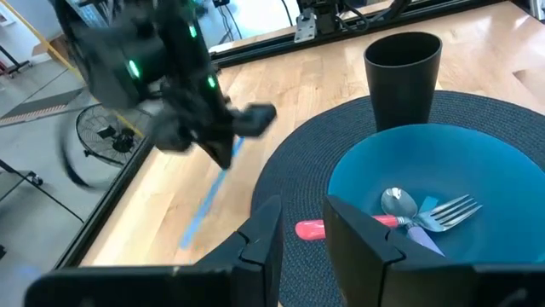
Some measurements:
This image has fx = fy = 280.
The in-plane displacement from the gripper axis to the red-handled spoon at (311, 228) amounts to 0.019 m right and 0.074 m down.
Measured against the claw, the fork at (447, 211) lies right.
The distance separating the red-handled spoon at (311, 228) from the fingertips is 0.120 m.
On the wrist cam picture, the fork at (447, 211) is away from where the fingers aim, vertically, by 0.089 m down.
